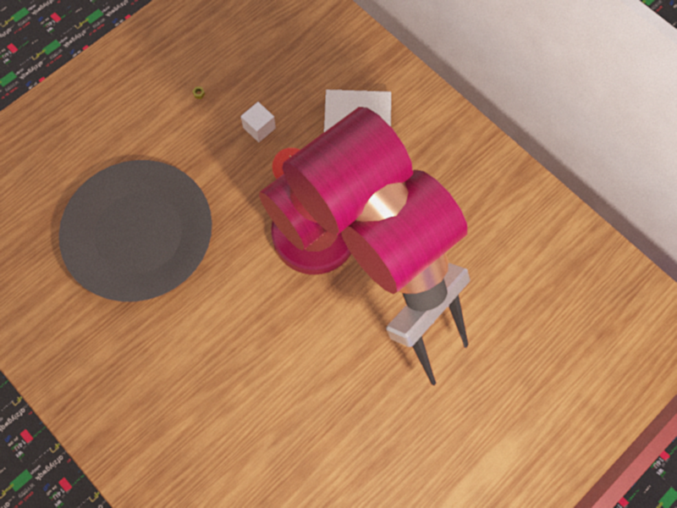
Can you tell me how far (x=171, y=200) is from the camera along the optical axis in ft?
4.47

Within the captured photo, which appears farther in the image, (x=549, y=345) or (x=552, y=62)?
(x=552, y=62)

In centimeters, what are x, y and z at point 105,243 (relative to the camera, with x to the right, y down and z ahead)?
(-39.7, -1.8, 133.8)

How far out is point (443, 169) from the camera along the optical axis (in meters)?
1.39

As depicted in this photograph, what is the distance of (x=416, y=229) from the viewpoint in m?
0.95

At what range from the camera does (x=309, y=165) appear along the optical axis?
2.998 ft

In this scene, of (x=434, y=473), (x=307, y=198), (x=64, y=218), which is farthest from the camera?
(x=64, y=218)

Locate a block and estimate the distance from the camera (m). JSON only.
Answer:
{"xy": [258, 122], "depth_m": 1.376}

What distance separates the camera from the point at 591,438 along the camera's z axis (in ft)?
4.04

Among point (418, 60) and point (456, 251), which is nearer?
point (456, 251)

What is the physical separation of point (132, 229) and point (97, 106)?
0.844 feet

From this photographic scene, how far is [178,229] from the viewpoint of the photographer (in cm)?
134.8

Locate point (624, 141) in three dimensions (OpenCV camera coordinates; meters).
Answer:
(0.502, -0.197, 1.378)

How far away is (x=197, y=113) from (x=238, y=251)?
281 millimetres

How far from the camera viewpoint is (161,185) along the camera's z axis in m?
1.37

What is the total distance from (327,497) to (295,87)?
725mm

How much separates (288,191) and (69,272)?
0.42 m

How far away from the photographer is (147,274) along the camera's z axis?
1318 millimetres
